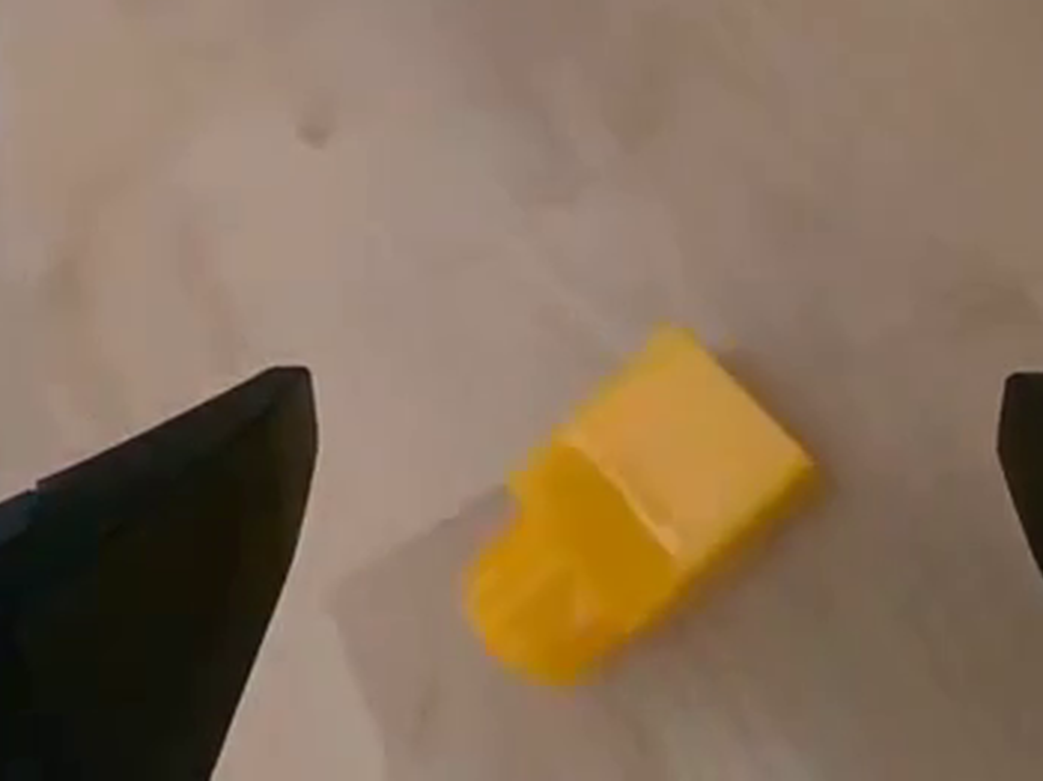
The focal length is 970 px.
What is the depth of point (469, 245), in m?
0.204
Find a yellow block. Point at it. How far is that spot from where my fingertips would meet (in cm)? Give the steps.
Where the fingertips would meet: at (672, 422), depth ~ 11.0 cm
Yellow block: at (671, 469), depth ~ 14.8 cm
Ahead = object depth - fingertip depth = 14.8 - 11.0 = 3.8 cm
Right of the fingertips ~ 0.4 cm
Down from the fingertips ~ 1.4 cm
Straight-line distance = sqrt(ahead**2 + right**2 + down**2) = sqrt(3.8**2 + 0.4**2 + 1.4**2) = 4.1 cm
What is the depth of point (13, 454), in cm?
22.3
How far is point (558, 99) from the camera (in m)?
0.208
